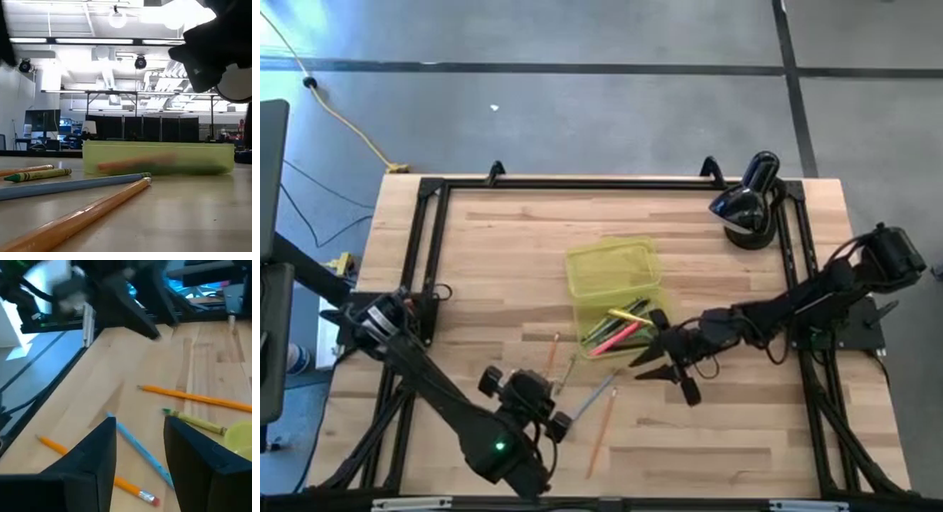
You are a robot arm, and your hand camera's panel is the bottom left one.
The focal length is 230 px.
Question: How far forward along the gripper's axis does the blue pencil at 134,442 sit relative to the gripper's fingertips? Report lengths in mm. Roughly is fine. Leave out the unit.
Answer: 138

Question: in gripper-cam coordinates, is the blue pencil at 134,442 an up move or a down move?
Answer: down

